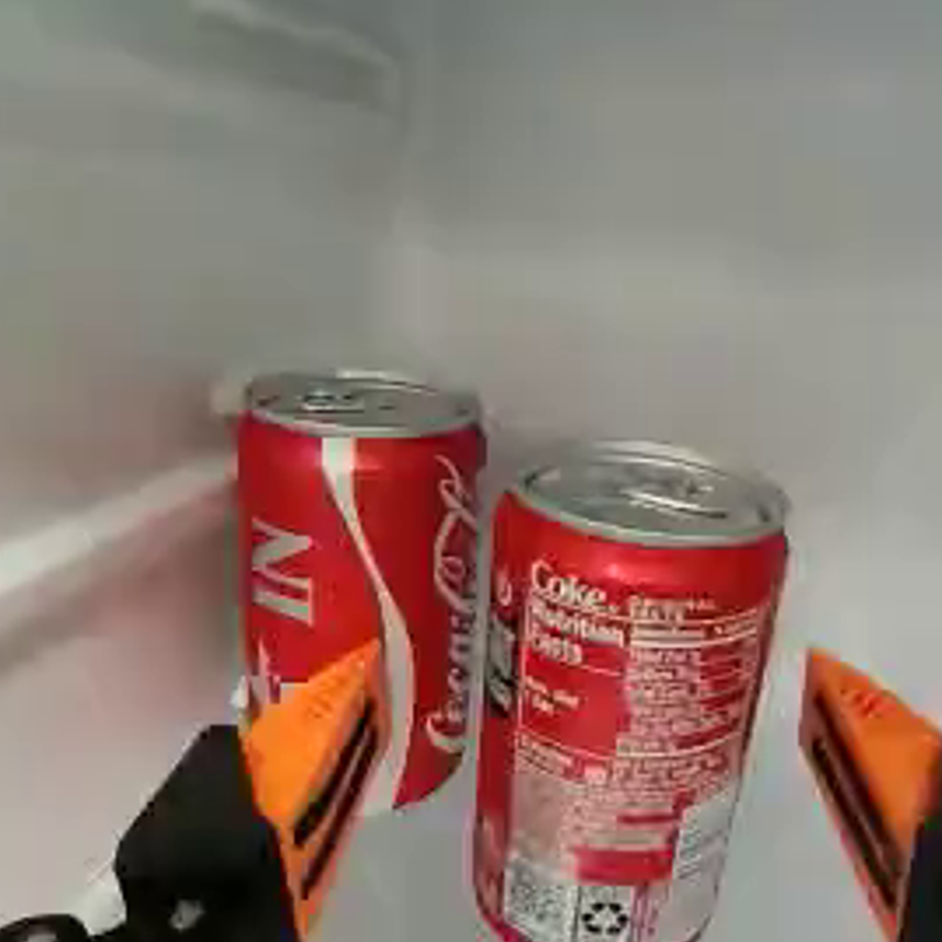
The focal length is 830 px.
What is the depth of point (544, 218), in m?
0.255
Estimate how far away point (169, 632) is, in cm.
19.5
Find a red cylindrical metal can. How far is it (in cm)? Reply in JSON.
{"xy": [635, 555], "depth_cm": 14.2}
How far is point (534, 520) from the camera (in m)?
0.149
